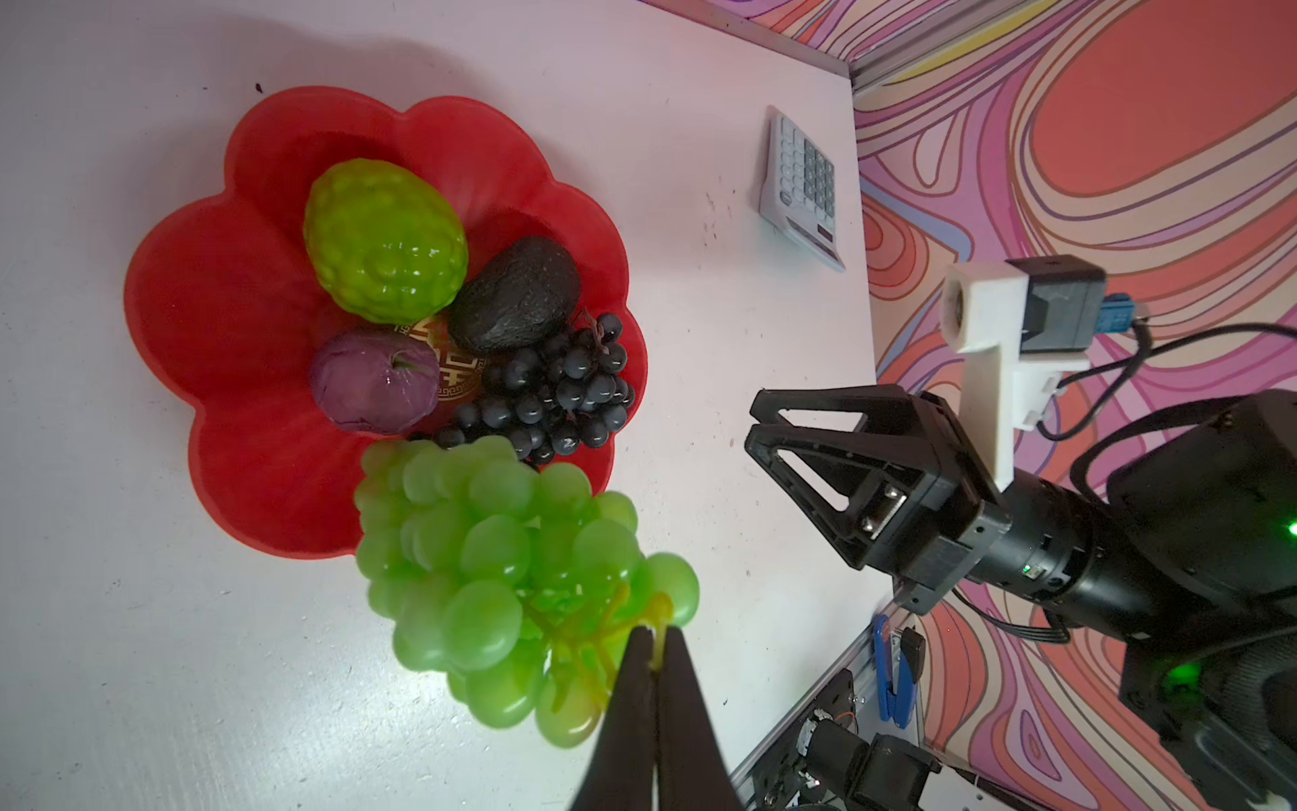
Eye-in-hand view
Comparing the bumpy lime-green ball with the black avocado, the nearer to the camera is the bumpy lime-green ball.
Judging from the image, the black avocado is about 86 mm long.
